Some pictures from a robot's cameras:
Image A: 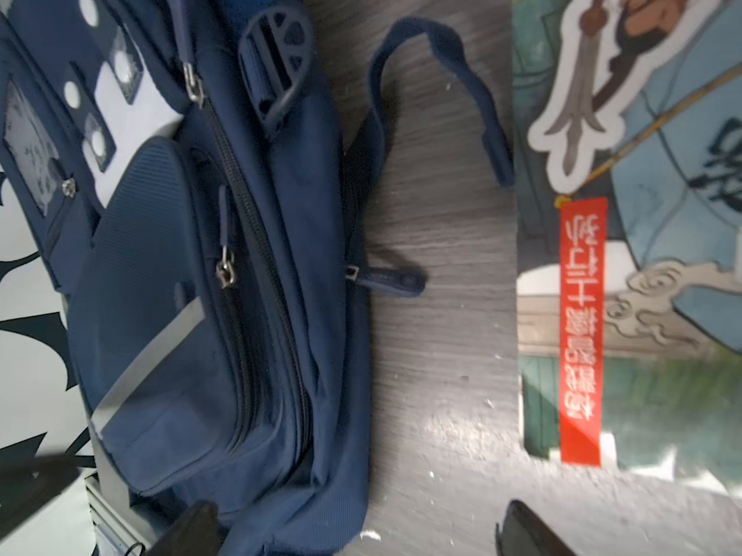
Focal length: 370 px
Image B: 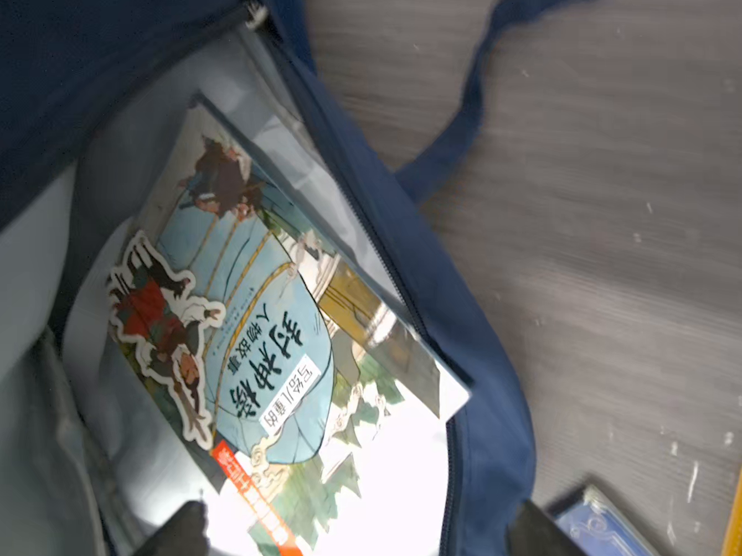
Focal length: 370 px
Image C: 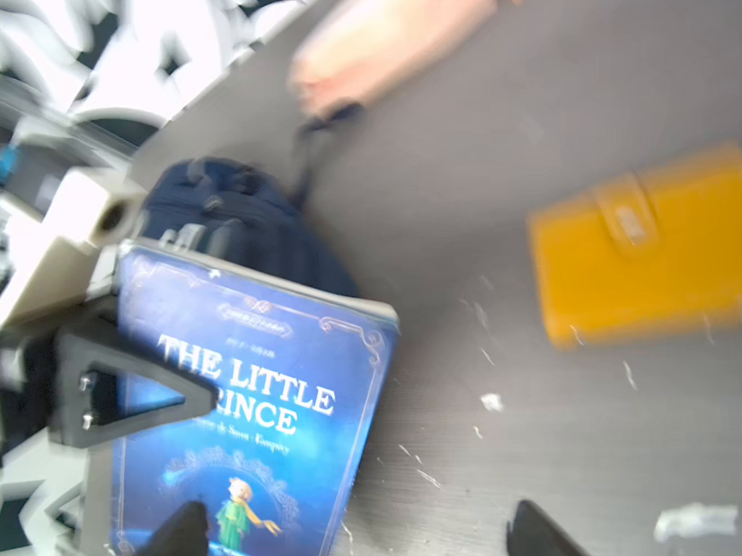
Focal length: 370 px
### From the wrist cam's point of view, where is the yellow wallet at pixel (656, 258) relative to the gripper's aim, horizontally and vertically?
right: 15.5 centimetres / up: 1.9 centimetres

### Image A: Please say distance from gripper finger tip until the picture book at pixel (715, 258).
approx. 11.3 centimetres

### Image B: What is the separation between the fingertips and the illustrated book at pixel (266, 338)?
approx. 12.3 centimetres

